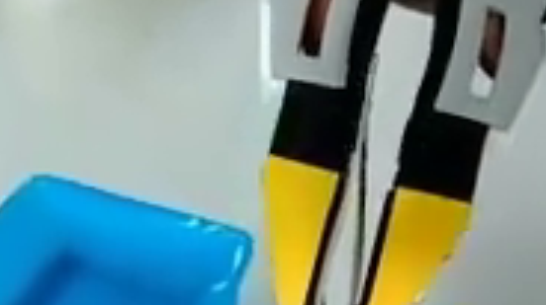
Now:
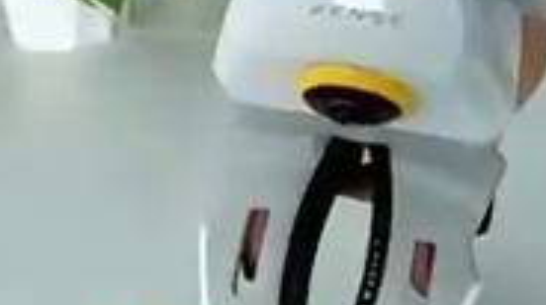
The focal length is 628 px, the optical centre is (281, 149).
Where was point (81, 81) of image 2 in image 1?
[64, 9]
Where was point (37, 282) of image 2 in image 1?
out of view
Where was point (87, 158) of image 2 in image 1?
[49, 69]
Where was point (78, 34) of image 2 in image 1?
out of view
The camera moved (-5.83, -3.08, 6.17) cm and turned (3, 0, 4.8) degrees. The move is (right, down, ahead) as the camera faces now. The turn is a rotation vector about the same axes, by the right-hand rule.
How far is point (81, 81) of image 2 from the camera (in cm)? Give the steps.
In image 1: (64, 9)
Lens distortion: too large to triangulate
Depth by eye ~ 54.8 cm
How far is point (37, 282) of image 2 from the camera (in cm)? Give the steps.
In image 1: out of view, so can't triangulate
Depth by eye ~ 33.0 cm
